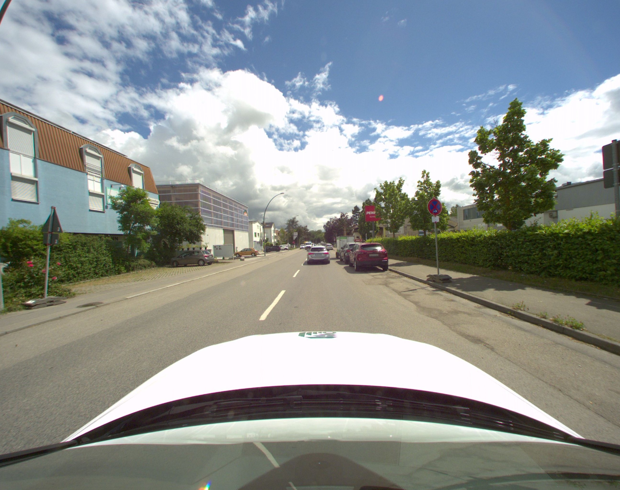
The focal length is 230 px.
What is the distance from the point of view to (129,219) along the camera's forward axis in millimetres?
18860

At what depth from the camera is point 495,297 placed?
5655 mm

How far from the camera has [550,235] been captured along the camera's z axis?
675cm

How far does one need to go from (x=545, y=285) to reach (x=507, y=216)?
275cm

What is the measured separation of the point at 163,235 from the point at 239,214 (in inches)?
1326

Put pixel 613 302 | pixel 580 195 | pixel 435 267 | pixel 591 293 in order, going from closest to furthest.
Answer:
pixel 613 302, pixel 591 293, pixel 435 267, pixel 580 195

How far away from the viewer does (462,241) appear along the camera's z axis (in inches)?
427

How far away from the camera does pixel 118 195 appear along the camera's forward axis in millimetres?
21849

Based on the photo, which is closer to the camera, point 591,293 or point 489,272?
point 591,293

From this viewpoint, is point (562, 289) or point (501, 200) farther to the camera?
point (501, 200)

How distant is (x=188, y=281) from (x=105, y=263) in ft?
32.0

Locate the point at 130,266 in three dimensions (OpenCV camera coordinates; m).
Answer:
(-15.11, 1.84, 19.01)

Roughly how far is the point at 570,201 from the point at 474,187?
46.8 m

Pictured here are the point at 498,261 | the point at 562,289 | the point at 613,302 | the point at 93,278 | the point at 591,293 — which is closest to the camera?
the point at 613,302

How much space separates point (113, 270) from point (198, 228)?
844 centimetres

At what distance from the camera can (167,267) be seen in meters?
22.2

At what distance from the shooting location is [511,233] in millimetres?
8015

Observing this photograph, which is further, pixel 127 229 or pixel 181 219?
pixel 181 219

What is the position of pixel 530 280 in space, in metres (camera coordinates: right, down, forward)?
(6.58, 1.11, 7.06)

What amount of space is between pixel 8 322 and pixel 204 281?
20.1ft

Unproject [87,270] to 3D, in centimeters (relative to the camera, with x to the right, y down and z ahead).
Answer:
(-1511, 174, 1546)

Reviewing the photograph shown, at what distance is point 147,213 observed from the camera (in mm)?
18433

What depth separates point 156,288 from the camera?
9.78 meters
